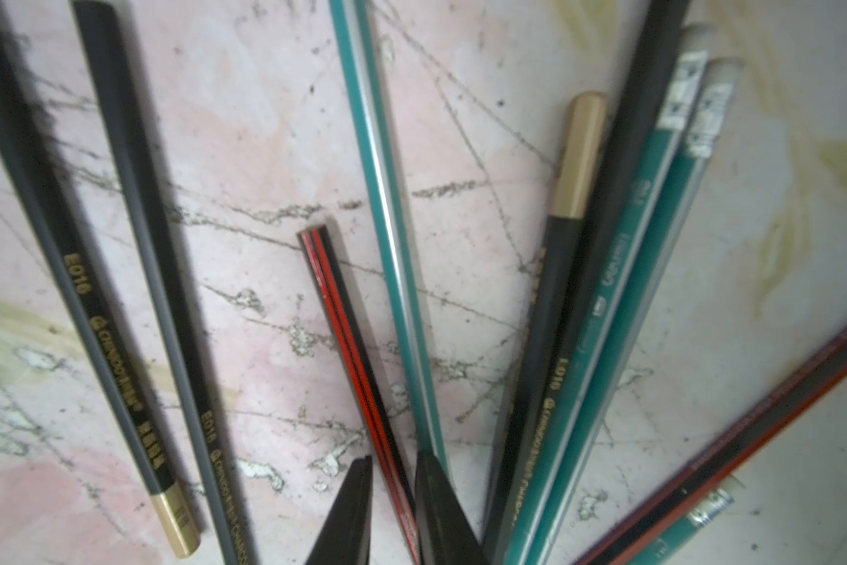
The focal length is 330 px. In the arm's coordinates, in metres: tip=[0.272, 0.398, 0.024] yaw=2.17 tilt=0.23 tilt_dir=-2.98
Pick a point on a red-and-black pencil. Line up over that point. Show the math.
Red-and-black pencil: pixel (315, 237)
Going straight down, the gripper lands at: (391, 465)
Error right in the picture ≈ -0.018 m
Error up in the picture ≈ 0.063 m
Picture right, in the arm's axes = (cos(yaw), sin(yaw)) = (cos(2.17), sin(2.17)) = (-0.564, 0.826)
Picture up, in the arm's axes = (-sin(yaw), cos(yaw)) = (-0.826, -0.564)
Move = error right * picture right + error up * picture up = -0.018 * (-0.564, 0.826) + 0.063 * (-0.826, -0.564) = (-0.042, -0.050) m
New position = tip + move = (0.272, 0.398) + (-0.042, -0.050) = (0.230, 0.348) m
Distance to move = sqrt((-0.042)^2 + (-0.050)^2) = 0.065 m
Lined up to begin with (within 0.02 m)? 0.065 >= 0.02, so no
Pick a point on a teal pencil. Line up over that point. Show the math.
Teal pencil: pixel (569, 393)
Going straight down, the gripper lands at: (391, 465)
Error right in the picture ≈ 0.050 m
Error up in the picture ≈ 0.023 m
Picture right, in the arm's axes = (cos(yaw), sin(yaw)) = (cos(2.17), sin(2.17)) = (-0.564, 0.826)
Picture up, in the arm's axes = (-sin(yaw), cos(yaw)) = (-0.826, -0.564)
Move = error right * picture right + error up * picture up = 0.050 * (-0.564, 0.826) + 0.023 * (-0.826, -0.564) = (-0.047, 0.028) m
New position = tip + move = (0.272, 0.398) + (-0.047, 0.028) = (0.225, 0.426) m
Distance to move = sqrt((-0.047)^2 + 0.028^2) = 0.055 m
Lined up to begin with (within 0.02 m)? 0.055 >= 0.02, so no
